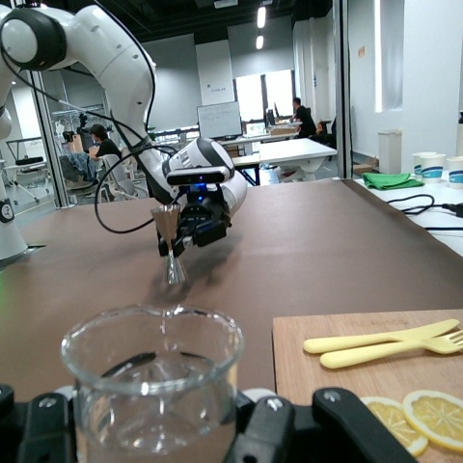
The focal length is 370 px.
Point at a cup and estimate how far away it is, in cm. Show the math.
Pixel: (149, 386)
Opposite edges: (76, 384), (236, 384)
Span in pixels = 236 - 76 = 160 px
True span ~ 4.6 cm
Depth = focal length * true span / span in pixels = 370 * 4.6 / 160 = 10.6 cm
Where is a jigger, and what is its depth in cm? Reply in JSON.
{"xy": [170, 238], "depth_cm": 58.0}
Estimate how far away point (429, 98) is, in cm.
263.7
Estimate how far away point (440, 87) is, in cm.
250.5
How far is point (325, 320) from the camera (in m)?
0.452
